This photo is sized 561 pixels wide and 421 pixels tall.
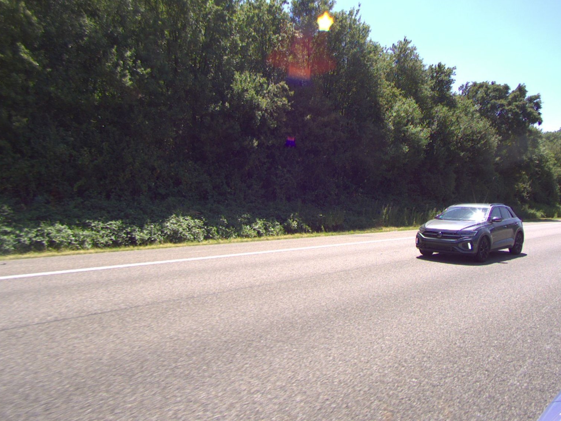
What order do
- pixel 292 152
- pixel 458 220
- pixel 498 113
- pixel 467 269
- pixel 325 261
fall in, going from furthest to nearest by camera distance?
1. pixel 498 113
2. pixel 292 152
3. pixel 458 220
4. pixel 325 261
5. pixel 467 269

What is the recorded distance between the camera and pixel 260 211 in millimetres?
20476

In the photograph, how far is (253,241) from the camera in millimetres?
14239

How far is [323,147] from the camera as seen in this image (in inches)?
914

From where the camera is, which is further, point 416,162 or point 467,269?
point 416,162

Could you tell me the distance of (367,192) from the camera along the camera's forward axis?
29343 millimetres

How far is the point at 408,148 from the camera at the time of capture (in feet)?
89.5

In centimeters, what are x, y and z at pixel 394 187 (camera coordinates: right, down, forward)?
(1013, -197, 3256)

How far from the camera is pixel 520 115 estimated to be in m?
42.1

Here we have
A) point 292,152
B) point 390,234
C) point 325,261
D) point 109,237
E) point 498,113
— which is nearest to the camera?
point 325,261

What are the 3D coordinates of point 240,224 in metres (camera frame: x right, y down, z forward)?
(-1.93, 0.64, 17.63)

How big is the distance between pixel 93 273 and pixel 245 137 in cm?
1424

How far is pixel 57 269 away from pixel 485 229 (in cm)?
1056

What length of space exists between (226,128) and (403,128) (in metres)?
15.3

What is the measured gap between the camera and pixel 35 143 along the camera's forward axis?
47.2 ft

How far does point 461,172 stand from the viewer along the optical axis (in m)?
36.4

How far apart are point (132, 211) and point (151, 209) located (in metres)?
0.82

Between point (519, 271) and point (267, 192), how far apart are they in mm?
15828

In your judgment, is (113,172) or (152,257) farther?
(113,172)

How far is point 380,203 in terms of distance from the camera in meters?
26.3

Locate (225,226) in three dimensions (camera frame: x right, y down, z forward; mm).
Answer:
(-2557, 711, 17177)

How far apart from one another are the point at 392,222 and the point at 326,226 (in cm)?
667

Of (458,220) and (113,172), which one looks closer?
(458,220)
